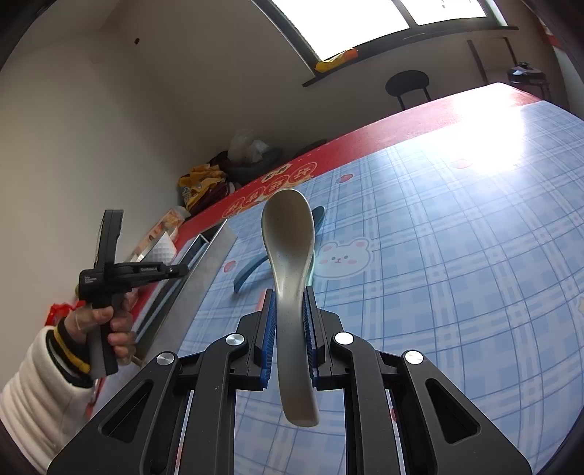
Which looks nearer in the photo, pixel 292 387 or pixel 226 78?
pixel 292 387

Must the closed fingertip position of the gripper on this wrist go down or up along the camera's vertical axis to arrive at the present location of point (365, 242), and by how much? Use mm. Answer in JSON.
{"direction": "up", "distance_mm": 37}

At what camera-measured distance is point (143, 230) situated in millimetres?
897

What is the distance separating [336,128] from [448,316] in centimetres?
123.8

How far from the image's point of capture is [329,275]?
0.203 meters

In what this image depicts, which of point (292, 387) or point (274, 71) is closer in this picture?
point (292, 387)

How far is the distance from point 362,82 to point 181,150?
1.111 meters

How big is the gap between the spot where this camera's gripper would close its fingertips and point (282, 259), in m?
0.028

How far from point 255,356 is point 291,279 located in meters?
0.054

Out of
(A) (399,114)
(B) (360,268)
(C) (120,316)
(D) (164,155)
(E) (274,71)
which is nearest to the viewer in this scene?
(B) (360,268)

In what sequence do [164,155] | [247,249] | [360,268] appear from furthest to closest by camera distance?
[164,155] > [247,249] > [360,268]

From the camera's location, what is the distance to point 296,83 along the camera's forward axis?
3.314 ft

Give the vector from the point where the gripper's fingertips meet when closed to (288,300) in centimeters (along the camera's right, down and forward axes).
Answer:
(-0.1, -0.7, -1.7)

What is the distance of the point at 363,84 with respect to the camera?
920mm

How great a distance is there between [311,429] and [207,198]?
966 mm

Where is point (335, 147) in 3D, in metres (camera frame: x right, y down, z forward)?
(0.110, -0.219, 0.480)

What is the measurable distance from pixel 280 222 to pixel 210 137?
1460mm

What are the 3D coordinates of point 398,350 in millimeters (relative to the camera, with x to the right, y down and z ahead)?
(68, 67, 116)

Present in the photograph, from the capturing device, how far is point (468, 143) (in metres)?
0.207

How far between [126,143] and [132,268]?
42.19 inches

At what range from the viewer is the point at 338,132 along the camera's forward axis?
1140mm

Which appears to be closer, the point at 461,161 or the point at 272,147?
the point at 461,161

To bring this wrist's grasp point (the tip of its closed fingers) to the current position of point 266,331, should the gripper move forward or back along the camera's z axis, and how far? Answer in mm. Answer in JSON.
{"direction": "back", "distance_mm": 44}

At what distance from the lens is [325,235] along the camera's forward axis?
25.3 cm

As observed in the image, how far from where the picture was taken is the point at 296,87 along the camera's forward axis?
1026 millimetres

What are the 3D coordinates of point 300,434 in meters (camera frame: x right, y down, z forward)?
(0.008, 0.122, 0.106)

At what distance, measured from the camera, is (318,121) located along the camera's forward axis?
3.694 feet
